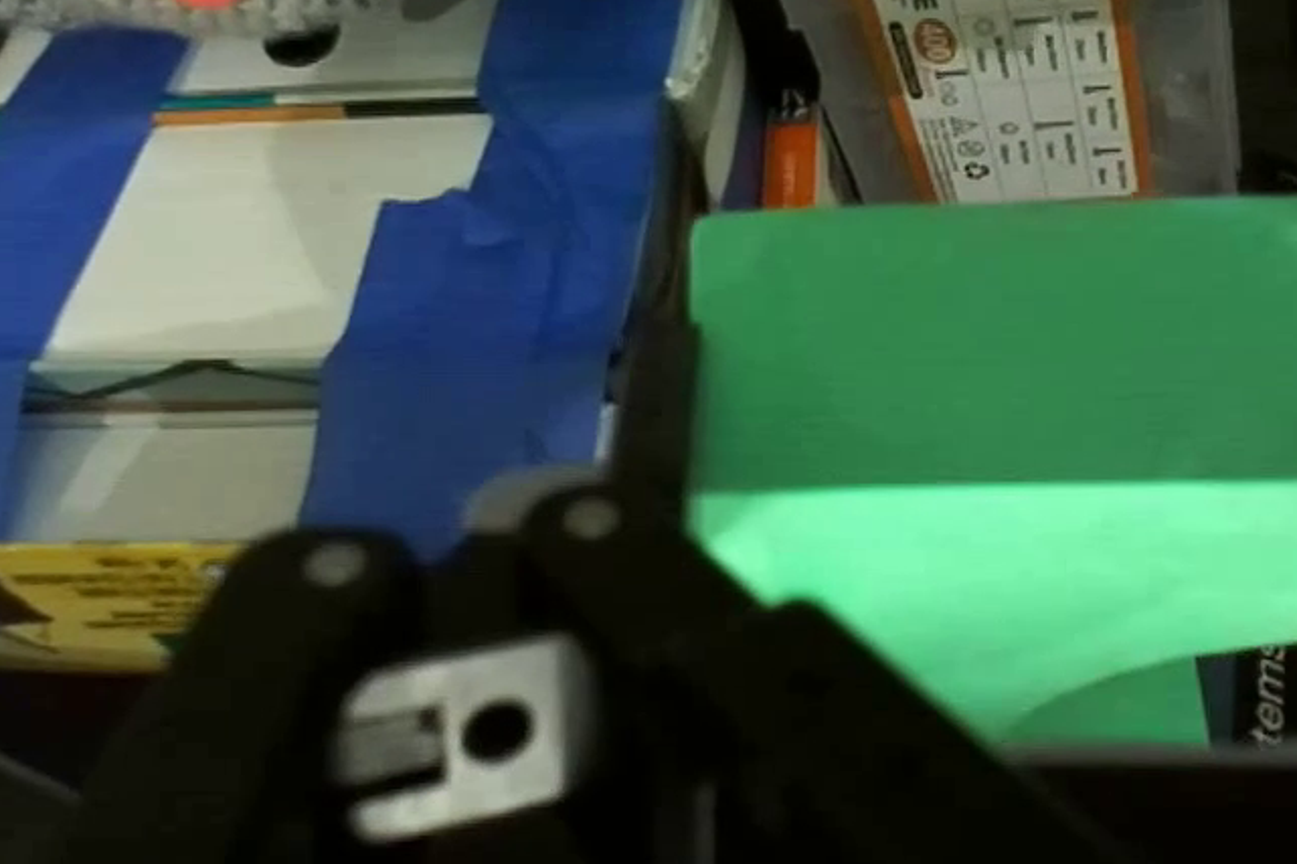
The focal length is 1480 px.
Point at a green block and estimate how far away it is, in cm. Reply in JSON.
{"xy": [1067, 446], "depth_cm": 14.0}
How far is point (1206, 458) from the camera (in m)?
0.139
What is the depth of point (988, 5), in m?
0.346
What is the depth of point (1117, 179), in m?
0.393
